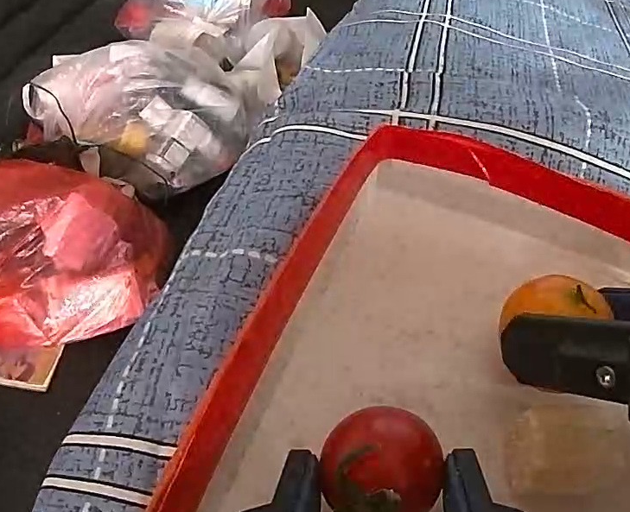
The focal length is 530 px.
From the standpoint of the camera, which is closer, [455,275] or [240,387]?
[240,387]

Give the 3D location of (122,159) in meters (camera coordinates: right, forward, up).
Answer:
(-0.245, 0.639, 0.127)

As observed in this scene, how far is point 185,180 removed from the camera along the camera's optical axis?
0.66m

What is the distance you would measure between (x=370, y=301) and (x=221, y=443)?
0.06 meters

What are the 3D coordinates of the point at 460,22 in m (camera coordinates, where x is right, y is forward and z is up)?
(0.090, 0.317, 0.156)

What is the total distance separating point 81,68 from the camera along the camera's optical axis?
0.64 metres

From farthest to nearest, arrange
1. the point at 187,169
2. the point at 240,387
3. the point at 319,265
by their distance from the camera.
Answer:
the point at 187,169, the point at 319,265, the point at 240,387

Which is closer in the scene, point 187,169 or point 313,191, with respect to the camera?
point 313,191

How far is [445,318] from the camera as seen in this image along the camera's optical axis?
160 millimetres

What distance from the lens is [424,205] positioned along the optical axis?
186mm

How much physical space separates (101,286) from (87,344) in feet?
0.24

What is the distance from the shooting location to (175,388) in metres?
0.15

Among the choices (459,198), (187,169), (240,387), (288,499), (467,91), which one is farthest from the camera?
(187,169)

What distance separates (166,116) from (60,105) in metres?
0.16

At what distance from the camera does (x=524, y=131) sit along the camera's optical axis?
0.21 m

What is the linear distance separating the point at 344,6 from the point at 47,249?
63.7 centimetres

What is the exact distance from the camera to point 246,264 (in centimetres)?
17.7

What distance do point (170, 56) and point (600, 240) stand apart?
0.62m

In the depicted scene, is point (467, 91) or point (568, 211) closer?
point (568, 211)

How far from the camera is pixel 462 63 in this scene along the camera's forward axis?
0.913 feet

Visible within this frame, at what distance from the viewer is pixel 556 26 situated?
336 millimetres

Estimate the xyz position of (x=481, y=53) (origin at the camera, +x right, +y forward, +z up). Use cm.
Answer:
(9.5, 29.1, 12.3)

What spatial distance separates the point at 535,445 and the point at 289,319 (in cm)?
7.5
